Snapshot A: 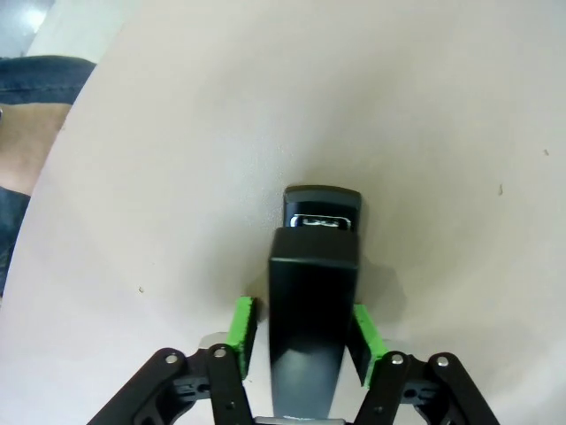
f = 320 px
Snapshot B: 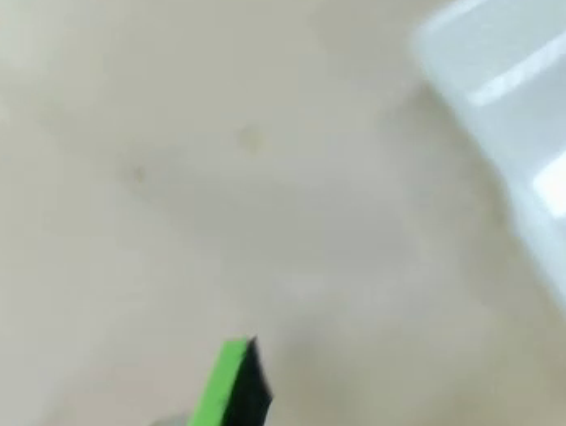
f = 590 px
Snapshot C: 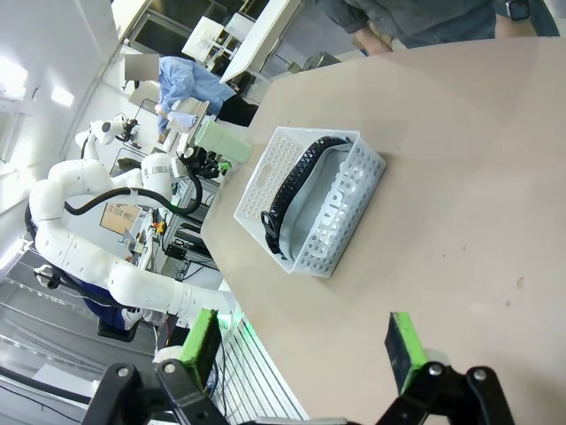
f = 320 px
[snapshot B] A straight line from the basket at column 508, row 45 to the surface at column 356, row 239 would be 10.6 centimeters long.
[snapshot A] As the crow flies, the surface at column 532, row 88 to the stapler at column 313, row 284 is 13.3 centimeters.
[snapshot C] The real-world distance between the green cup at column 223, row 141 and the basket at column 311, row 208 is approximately 53.8 centimeters.
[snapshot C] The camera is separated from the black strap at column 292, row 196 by 44.9 centimeters.
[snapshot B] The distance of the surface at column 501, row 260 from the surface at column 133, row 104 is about 19.5 centimeters.
